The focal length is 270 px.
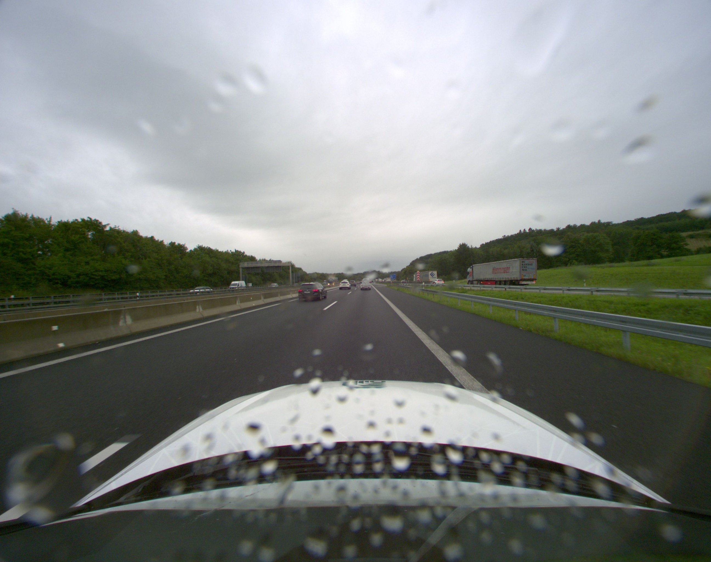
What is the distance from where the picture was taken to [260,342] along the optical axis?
6.67 meters

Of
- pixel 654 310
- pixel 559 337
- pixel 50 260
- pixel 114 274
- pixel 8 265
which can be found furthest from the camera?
pixel 114 274

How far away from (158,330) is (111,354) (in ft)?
10.0

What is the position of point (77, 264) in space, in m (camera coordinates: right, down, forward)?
(-43.58, -2.20, 40.93)

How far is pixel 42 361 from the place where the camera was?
5402mm

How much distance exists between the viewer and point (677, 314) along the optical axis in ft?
23.7

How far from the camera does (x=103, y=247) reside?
51306mm

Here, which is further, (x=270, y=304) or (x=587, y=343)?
(x=270, y=304)

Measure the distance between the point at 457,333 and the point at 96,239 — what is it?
210 ft

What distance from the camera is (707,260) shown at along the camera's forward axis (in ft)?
118

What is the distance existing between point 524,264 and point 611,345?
35629mm

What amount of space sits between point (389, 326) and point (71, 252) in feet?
186

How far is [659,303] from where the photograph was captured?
8.23 meters

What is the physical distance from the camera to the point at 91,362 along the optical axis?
536 centimetres

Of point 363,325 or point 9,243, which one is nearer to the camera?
point 363,325

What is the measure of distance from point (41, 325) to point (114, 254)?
52.7m

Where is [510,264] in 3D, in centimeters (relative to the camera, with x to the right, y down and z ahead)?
(2239, -226, 3984)

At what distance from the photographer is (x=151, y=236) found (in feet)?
203

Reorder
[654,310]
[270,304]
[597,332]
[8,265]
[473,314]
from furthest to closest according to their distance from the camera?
[8,265]
[270,304]
[473,314]
[654,310]
[597,332]

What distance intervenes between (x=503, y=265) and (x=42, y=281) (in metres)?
66.1

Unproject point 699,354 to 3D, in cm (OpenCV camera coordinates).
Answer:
(667, 145, 523)

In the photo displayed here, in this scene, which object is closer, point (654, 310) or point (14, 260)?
point (654, 310)

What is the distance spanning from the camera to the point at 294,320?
35.0 ft
